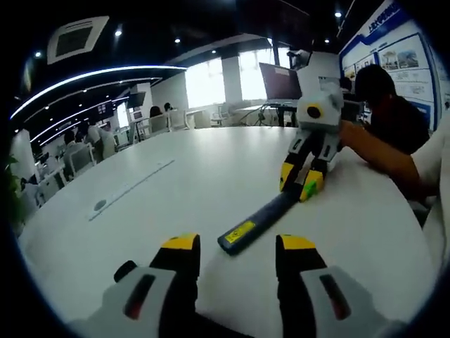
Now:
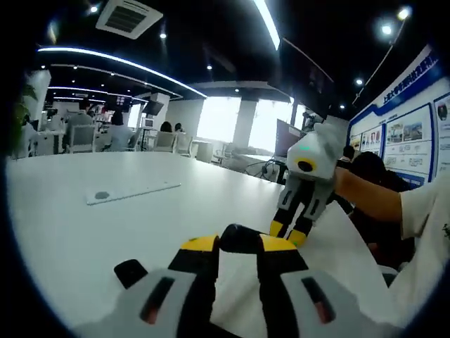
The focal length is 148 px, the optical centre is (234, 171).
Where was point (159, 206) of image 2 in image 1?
[154, 191]
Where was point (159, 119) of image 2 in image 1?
[147, 107]
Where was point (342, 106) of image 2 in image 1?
[326, 40]
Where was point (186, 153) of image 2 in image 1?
[184, 127]
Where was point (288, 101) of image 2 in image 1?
[269, 45]
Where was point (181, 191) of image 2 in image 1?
[177, 165]
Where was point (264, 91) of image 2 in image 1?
[242, 44]
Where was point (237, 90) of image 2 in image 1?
[214, 51]
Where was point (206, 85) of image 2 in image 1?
[181, 58]
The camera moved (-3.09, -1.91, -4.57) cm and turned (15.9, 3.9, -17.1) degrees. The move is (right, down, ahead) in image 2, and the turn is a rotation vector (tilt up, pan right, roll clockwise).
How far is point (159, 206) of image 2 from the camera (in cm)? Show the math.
Match in image 1: (154, 191)
Lens distortion: too large to triangulate
Depth by eye ≈ 28.3 cm
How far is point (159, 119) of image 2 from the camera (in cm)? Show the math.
Match in image 1: (147, 107)
Lens distortion: too large to triangulate
Depth by eye ≈ 514.8 cm
